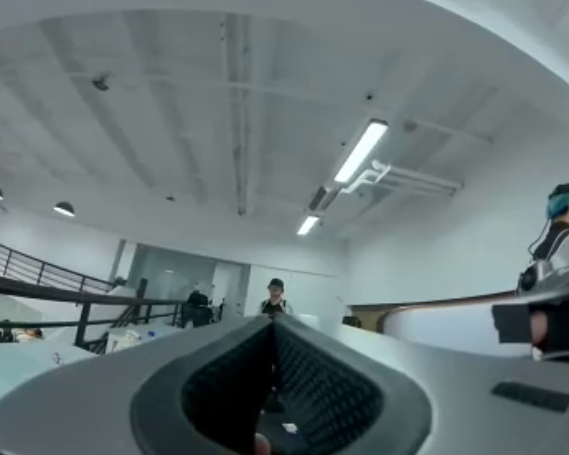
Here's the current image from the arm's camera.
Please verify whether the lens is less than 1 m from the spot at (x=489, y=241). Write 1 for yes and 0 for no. 0
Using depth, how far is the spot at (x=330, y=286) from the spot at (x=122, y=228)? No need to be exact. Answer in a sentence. My estimate is 5.6 m.
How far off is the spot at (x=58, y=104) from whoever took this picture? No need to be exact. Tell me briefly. Approximately 3.1 m.
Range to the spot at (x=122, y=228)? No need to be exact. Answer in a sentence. It's about 5.7 m away.
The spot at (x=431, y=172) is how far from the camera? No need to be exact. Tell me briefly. 3.4 m from the camera.
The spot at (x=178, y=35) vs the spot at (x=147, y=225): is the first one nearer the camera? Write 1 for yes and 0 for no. 1
